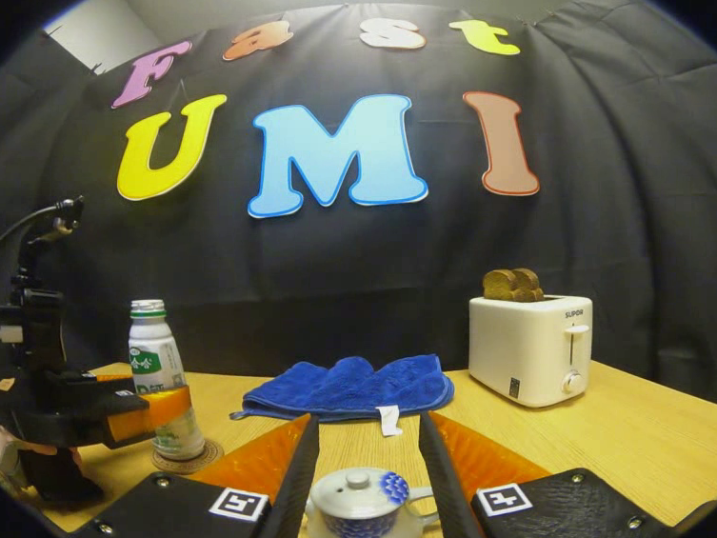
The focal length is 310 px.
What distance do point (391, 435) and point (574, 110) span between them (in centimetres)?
98.7

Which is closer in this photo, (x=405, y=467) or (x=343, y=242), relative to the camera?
(x=405, y=467)

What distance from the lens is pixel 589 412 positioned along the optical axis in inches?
10.50

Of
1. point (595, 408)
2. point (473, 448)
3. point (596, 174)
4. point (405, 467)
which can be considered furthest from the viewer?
point (596, 174)

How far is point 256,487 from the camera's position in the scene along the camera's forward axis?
0.071 meters

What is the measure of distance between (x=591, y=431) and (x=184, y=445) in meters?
0.450

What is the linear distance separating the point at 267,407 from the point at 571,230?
0.772 m

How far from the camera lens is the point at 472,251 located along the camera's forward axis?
610 millimetres

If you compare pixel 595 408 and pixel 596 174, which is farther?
pixel 596 174

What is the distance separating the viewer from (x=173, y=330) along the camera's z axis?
60.0cm

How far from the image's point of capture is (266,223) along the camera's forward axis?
61.4 cm

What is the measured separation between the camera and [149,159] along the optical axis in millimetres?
625

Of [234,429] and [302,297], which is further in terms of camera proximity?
[302,297]

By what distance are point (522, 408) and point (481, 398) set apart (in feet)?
0.250

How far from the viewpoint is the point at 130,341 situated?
0.219 metres

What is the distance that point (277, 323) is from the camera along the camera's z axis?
59.7cm

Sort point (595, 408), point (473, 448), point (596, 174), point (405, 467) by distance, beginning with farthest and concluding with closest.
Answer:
point (596, 174) → point (595, 408) → point (405, 467) → point (473, 448)

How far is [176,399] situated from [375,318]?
1.409 feet

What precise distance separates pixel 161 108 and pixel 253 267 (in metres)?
0.685

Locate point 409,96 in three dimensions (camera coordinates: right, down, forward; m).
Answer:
(0.130, -0.506, 0.658)

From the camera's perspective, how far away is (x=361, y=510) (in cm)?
11.3

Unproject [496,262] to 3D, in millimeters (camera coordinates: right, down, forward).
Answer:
(297, -20, 608)

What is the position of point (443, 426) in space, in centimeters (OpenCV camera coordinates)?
(4.0, 8.4, 12.2)
